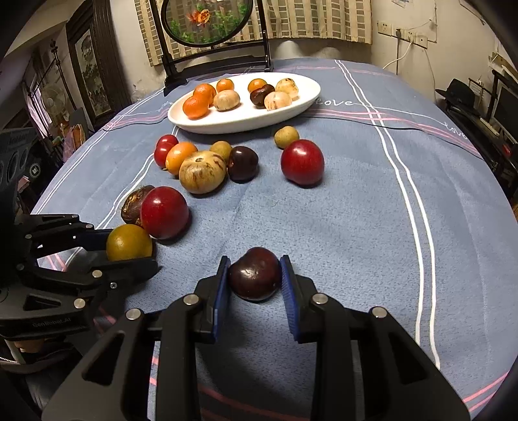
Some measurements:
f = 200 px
Question: Jaw opening for the dark purple plum? (in centimeters) Digits only.
Answer: 3.2

Question: Work out how far the dark purple plum is from the camera's viewpoint. (in centimeters) Digits only.
Answer: 10.2

